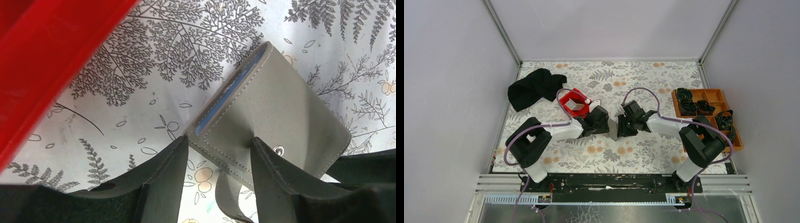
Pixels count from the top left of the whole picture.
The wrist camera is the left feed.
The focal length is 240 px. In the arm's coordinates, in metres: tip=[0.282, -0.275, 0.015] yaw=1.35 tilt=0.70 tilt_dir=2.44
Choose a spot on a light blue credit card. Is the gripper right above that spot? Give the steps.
Light blue credit card: at (226, 95)
Where the gripper would land: (219, 141)
Error right in the picture ~ 0.004 m
Error up in the picture ~ 0.029 m
Picture right, in the arm's axes = (cos(yaw), sin(yaw)) = (cos(1.35), sin(1.35)) = (0.219, 0.976)
Picture up, in the arm's axes = (-sin(yaw), cos(yaw)) = (-0.976, 0.219)
Move = error right * picture right + error up * picture up = 0.004 * (0.219, 0.976) + 0.029 * (-0.976, 0.219) = (-0.027, 0.010) m
New position = tip + move = (0.282, -0.275) + (-0.027, 0.010) = (0.255, -0.265) m
Length of the move = sqrt((-0.027)**2 + 0.010**2) = 0.029 m
Lined up (within 0.02 m)? 0.029 >= 0.02, so no
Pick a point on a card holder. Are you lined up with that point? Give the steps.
Card holder: at (281, 109)
Where the gripper would land: (219, 141)
Error right in the picture ~ 0.040 m
Error up in the picture ~ 0.018 m
Picture right, in the arm's axes = (cos(yaw), sin(yaw)) = (cos(1.35), sin(1.35)) = (0.219, 0.976)
Picture up, in the arm's axes = (-sin(yaw), cos(yaw)) = (-0.976, 0.219)
Move = error right * picture right + error up * picture up = 0.040 * (0.219, 0.976) + 0.018 * (-0.976, 0.219) = (-0.009, 0.043) m
New position = tip + move = (0.282, -0.275) + (-0.009, 0.043) = (0.273, -0.232) m
Length of the move = sqrt((-0.009)**2 + 0.043**2) = 0.044 m
Lined up (within 0.02 m)? 0.044 >= 0.02, so no
